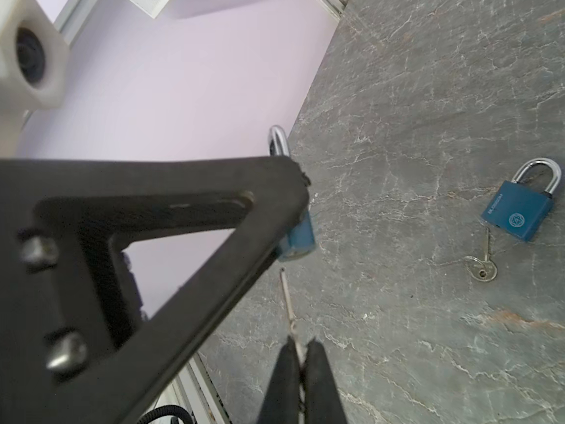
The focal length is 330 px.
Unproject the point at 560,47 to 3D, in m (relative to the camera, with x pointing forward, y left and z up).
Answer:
(0.272, -0.251, 0.139)

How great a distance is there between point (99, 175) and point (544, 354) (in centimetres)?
27.5

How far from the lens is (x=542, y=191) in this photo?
0.821 feet

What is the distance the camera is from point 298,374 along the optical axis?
0.084 metres

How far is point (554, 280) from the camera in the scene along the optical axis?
228 mm

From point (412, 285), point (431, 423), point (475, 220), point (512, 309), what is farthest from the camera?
point (412, 285)

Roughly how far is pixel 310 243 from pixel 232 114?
577 millimetres

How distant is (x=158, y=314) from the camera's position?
0.259 feet

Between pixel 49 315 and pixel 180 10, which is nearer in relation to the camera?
pixel 49 315

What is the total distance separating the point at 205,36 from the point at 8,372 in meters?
0.629

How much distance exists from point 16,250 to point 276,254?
6.0cm

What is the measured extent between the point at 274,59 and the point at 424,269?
1.687ft

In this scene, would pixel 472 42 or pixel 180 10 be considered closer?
pixel 472 42

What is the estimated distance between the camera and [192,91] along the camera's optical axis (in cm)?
59.6

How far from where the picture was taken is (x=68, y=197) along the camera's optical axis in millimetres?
81

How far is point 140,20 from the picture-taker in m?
0.539

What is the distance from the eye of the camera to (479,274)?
10.59 inches

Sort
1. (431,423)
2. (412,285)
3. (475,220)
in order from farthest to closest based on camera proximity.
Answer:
(412,285) → (475,220) → (431,423)

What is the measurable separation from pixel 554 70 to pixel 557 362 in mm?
224

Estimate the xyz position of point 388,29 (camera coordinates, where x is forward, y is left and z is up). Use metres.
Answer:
(0.495, -0.171, 0.275)

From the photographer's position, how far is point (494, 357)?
24.4 cm

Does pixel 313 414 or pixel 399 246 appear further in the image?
pixel 399 246

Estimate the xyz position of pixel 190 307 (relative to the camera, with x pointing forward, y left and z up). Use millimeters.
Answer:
(81, 21, -20)
